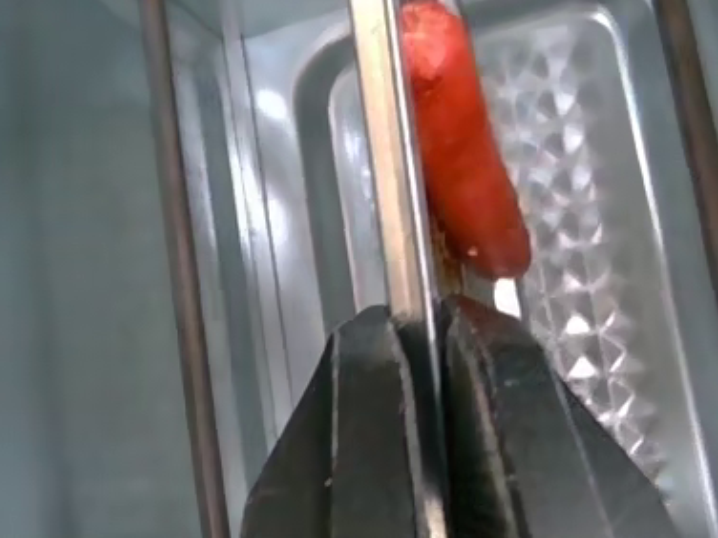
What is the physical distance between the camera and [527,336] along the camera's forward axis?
0.08m

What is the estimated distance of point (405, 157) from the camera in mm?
89

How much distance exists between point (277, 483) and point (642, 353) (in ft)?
0.80

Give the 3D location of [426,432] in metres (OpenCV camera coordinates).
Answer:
(0.007, 0.018, 0.083)

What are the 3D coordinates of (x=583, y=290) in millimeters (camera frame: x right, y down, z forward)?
(85, 8, 286)

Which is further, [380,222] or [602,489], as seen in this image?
[380,222]

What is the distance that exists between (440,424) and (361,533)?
25 millimetres

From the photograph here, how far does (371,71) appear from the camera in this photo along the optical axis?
0.09 m

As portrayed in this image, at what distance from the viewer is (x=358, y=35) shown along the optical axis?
91 millimetres

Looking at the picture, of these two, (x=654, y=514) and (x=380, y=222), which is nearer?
(x=654, y=514)

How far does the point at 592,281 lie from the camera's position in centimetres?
28.6

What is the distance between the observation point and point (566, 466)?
6.4cm

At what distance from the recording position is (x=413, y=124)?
90 mm

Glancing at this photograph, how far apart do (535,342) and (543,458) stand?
1.6 centimetres

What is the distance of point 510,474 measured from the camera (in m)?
0.06
